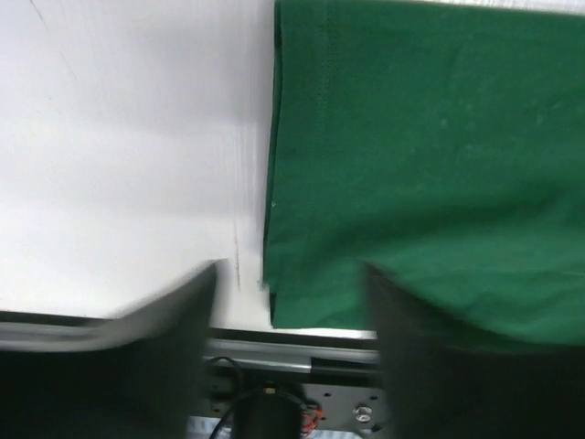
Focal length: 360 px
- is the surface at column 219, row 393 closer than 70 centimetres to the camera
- Yes.
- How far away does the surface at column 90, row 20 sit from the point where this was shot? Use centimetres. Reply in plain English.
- In this image, the depth of the surface at column 90, row 20 is roughly 17 centimetres.
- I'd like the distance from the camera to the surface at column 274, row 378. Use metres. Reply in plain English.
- The surface at column 274, row 378 appears at a camera distance of 0.31 metres.
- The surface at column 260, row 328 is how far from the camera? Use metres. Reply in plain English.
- From the lens, the surface at column 260, row 328 is about 0.28 metres away.
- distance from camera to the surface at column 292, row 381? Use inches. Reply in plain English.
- The camera is separated from the surface at column 292, row 381 by 12 inches.
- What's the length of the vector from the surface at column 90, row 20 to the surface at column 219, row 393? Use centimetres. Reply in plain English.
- The distance from the surface at column 90, row 20 to the surface at column 219, row 393 is 29 centimetres.
